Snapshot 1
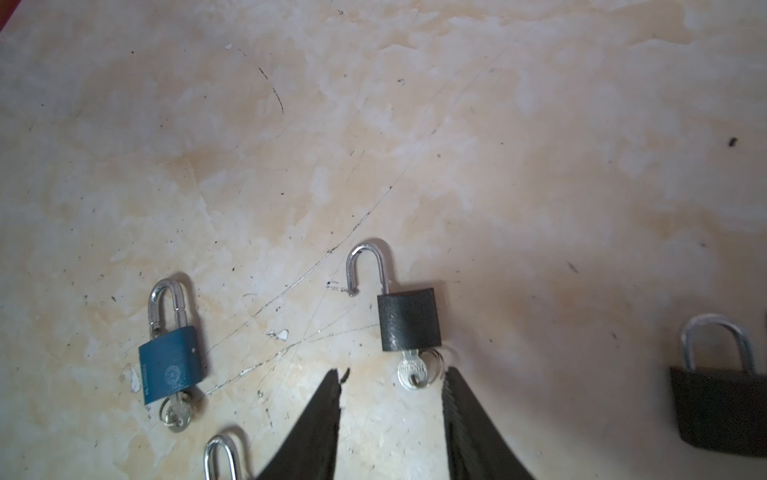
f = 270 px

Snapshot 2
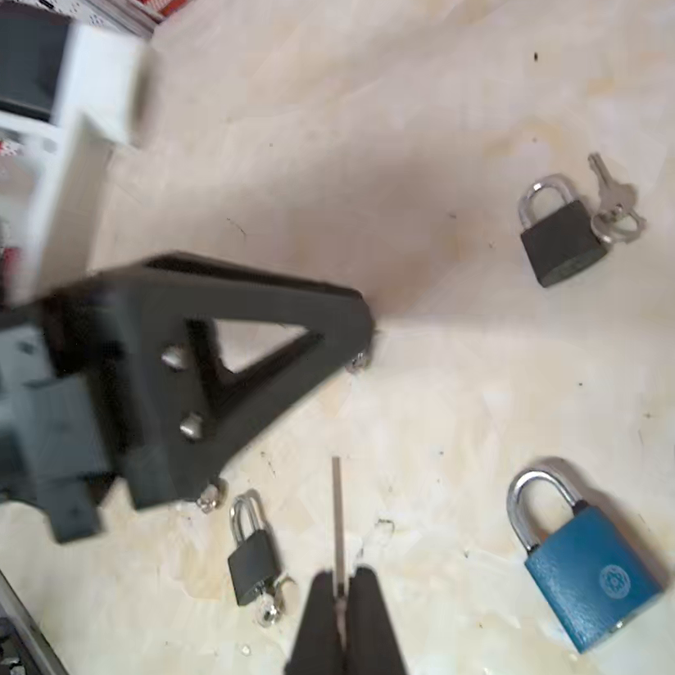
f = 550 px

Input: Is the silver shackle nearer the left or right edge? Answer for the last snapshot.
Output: right
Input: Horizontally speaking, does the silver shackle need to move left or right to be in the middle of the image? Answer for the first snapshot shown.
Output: right
